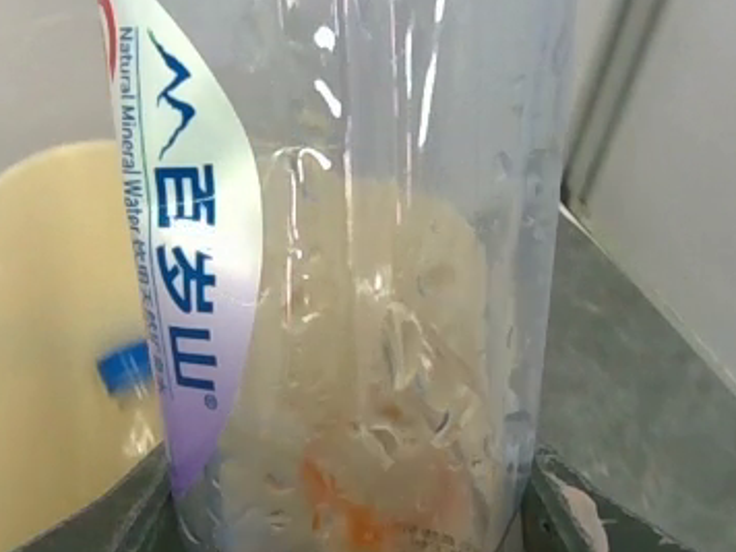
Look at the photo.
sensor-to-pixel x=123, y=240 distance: 38.6 cm
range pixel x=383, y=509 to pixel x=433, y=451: 1.0 cm
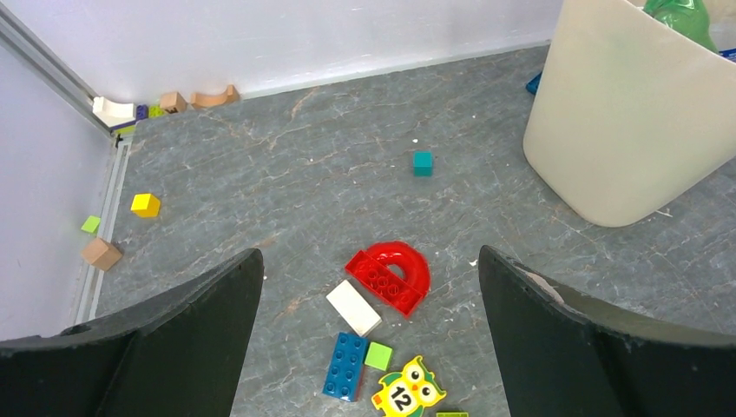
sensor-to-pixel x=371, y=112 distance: 59.5 cm
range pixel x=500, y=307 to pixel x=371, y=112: 50.9 cm
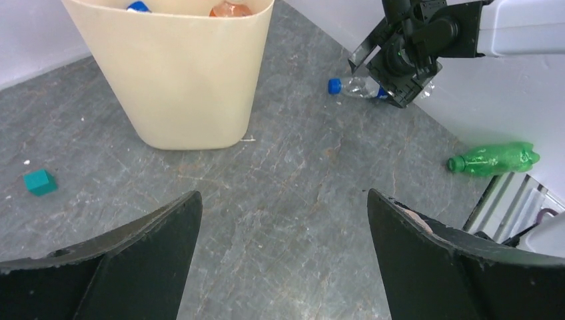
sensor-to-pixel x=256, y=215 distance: 45.1 cm
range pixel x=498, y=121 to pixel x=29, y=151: 83.8 cm
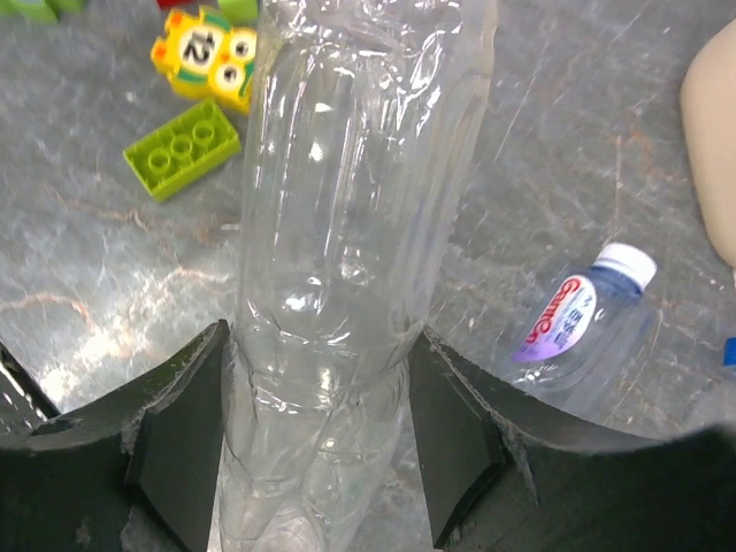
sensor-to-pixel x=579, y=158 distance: 35.4 cm
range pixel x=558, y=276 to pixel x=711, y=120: 13.9 cm
